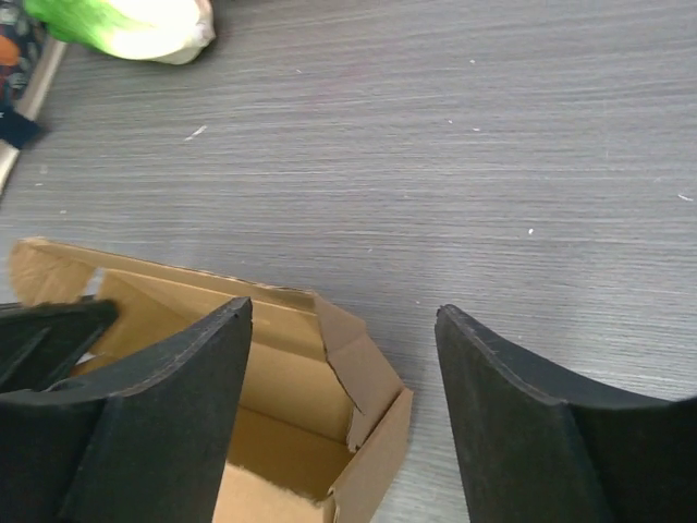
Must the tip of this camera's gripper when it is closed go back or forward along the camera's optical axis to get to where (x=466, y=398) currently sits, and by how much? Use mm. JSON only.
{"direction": "back", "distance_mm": 36}

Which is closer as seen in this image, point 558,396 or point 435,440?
point 558,396

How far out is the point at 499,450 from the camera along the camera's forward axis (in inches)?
3.52

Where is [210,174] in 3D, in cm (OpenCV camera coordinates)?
(-12.5, -7.8, 38.3)

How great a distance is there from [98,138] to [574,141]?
44.4 cm

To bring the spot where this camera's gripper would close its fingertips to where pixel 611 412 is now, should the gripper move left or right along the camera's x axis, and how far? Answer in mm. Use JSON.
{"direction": "right", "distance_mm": 35}

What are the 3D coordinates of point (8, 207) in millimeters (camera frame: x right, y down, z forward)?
(-361, -56, 445)

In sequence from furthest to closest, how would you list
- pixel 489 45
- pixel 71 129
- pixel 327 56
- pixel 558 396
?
pixel 71 129 > pixel 327 56 > pixel 489 45 > pixel 558 396

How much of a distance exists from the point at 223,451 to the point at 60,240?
15.23 inches

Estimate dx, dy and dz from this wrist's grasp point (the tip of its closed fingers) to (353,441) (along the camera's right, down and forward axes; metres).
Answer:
(0.004, 0.066, 0.047)

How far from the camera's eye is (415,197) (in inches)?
12.68

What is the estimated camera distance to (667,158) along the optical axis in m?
0.28

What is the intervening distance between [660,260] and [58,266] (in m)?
0.35

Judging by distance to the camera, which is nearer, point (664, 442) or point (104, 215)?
point (664, 442)

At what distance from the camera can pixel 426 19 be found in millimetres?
369

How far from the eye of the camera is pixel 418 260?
0.31 meters

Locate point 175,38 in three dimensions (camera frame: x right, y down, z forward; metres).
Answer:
(-0.157, -0.201, 0.382)

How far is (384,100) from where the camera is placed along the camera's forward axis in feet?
1.17

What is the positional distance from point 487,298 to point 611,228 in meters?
0.09

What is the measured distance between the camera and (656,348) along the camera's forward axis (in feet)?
0.82

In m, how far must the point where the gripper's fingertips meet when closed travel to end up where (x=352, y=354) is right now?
0.04

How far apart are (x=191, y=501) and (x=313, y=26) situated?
1.351 feet

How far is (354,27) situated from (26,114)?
0.38 m

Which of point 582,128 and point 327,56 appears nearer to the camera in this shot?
point 582,128

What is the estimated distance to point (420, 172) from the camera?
1.071 ft

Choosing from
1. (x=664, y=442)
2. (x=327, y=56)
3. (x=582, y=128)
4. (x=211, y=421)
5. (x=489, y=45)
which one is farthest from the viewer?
(x=327, y=56)

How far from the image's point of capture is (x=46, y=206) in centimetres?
43.0
